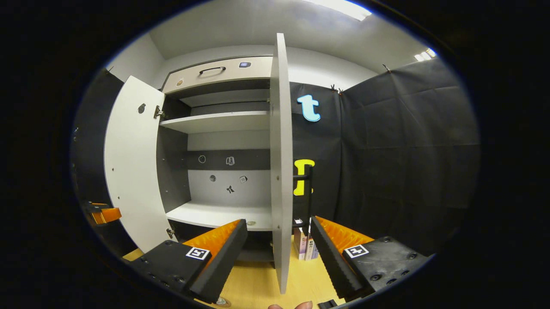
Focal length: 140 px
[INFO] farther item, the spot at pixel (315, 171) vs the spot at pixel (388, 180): The spot at pixel (315, 171)
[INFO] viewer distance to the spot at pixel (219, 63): 410 mm
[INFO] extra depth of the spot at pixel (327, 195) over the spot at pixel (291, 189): 912 mm
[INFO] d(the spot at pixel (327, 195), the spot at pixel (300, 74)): 1327 mm
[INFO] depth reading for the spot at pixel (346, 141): 1042 mm
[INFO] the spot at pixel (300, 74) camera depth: 1140 mm
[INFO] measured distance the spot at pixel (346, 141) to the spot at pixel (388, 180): 507 mm
